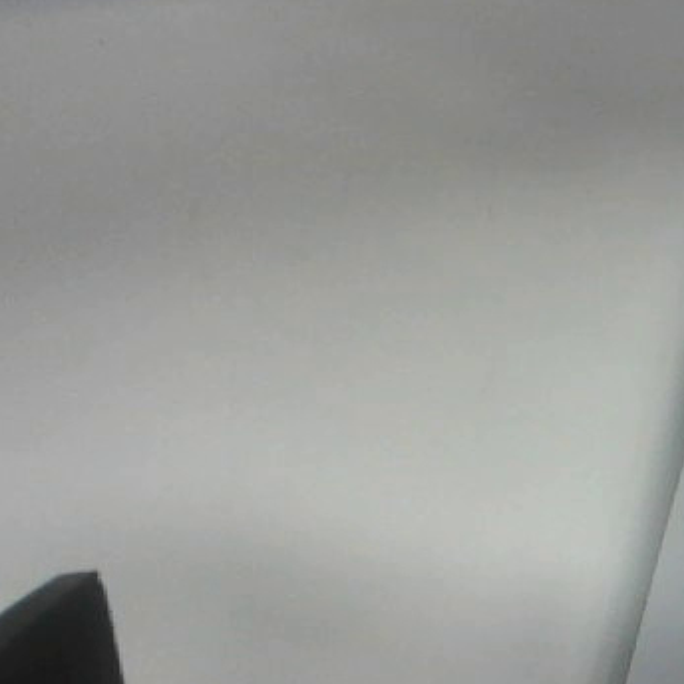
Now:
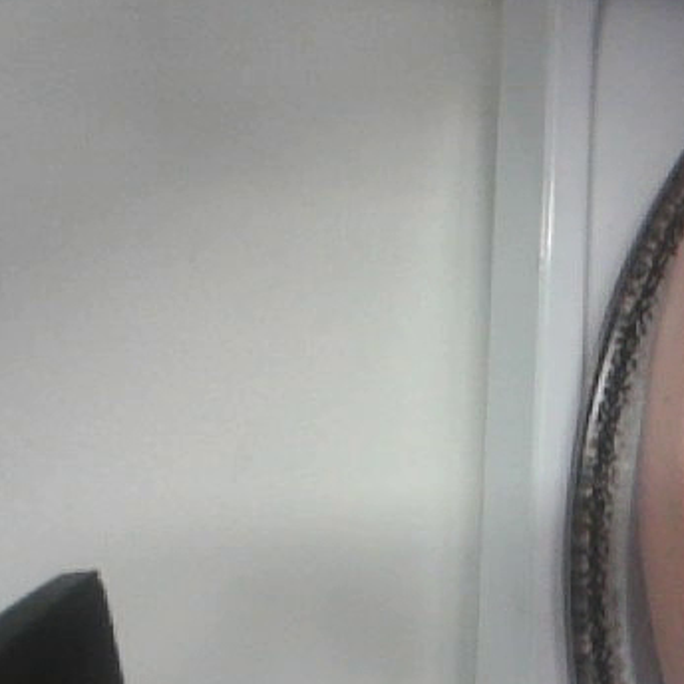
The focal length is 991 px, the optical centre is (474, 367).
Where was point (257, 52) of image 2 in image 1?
[582, 44]
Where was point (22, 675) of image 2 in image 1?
on the gripper
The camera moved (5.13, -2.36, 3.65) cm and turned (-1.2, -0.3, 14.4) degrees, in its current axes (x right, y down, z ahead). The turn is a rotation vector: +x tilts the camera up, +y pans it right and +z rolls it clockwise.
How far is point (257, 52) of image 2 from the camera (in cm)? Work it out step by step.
In image 1: (582, 44)
Lens distortion: small
With the camera's turn undone = (582, 44) rotated by (1.2, 0.3, -14.4) degrees = (501, 3)
Disparity in x = 501 - 257 = 244 px
Pixels from centre = 501 - 474 = 27 px
Depth = (focal length * move right - pixels from centre * move ahead) / disparity = (991 * 5.13 - 27 * 3.65) / 244 = (5083.83 - 98.55) / 244 = 4985.28 / 244 = 20.4 cm
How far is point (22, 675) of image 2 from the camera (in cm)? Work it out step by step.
In image 1: it moves with the camera, so can't triangulate
Depth by eye ≈ 9.7 cm
